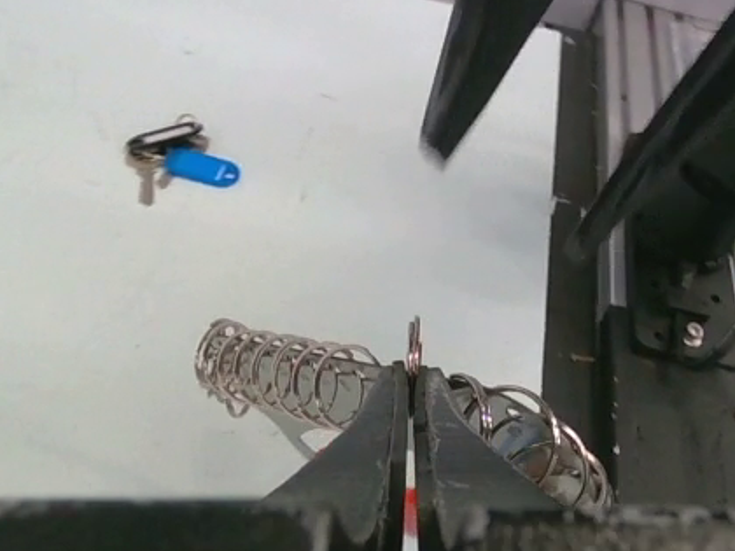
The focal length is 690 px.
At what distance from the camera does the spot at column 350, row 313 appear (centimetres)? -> That's 39.3cm.
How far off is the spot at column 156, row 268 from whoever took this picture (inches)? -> I'd estimate 15.7in.
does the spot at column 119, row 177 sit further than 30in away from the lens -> No
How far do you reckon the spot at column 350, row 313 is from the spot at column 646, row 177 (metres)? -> Roughly 0.289m.
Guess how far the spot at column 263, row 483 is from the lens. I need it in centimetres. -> Somewhere near 32.7cm.
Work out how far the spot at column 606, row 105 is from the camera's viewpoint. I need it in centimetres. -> 54.2cm from the camera.
